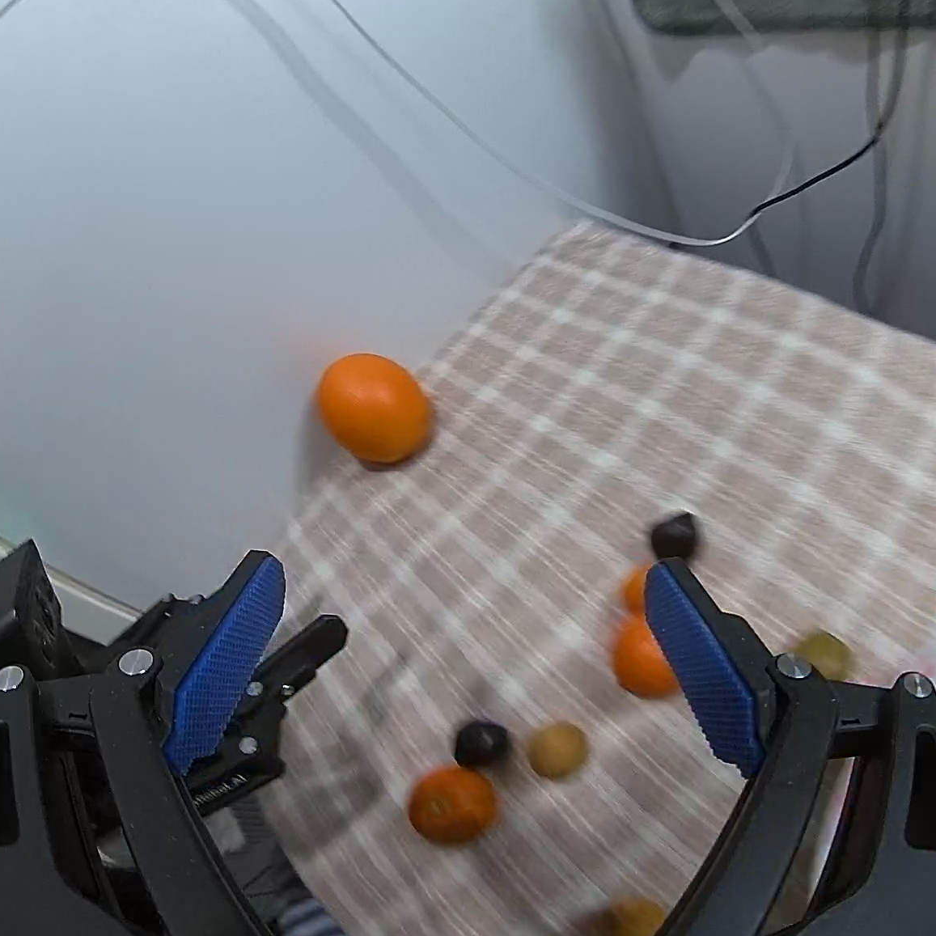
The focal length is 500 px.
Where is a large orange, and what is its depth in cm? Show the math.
Location: (374, 405)
Edges: (344, 356), (403, 459)
Apparent span = √((403 − 344)² + (459 − 356)²) = 119 px
Real span ≈ 7.5 cm
Distance from the camera = focal length × real span ÷ apparent span = 500 × 7.5 ÷ 119 = 31.5 cm
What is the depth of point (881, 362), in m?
0.193
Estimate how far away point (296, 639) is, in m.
0.181
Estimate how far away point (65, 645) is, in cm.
14.7
